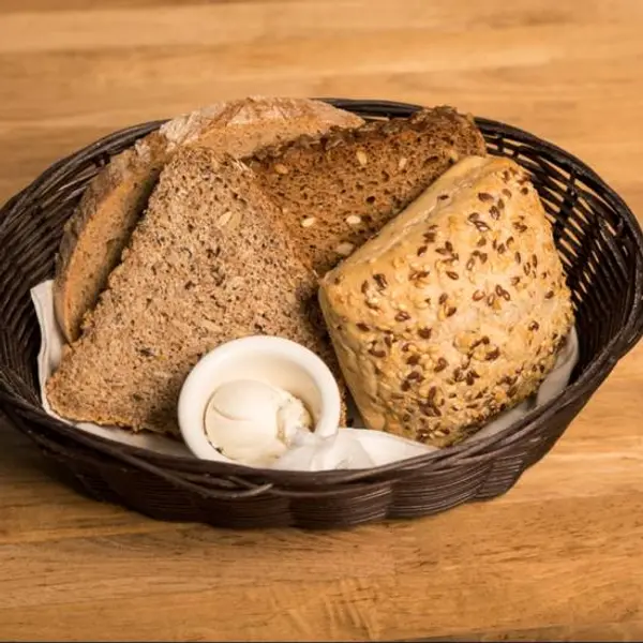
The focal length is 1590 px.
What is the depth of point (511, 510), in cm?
59.9
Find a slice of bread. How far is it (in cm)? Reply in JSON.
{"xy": [141, 176], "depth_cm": 62.4}
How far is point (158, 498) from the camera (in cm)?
57.1
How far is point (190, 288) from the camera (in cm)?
61.6
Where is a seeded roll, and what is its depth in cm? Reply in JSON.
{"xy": [450, 307], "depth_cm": 58.1}
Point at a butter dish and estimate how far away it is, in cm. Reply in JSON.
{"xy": [257, 400], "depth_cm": 57.0}
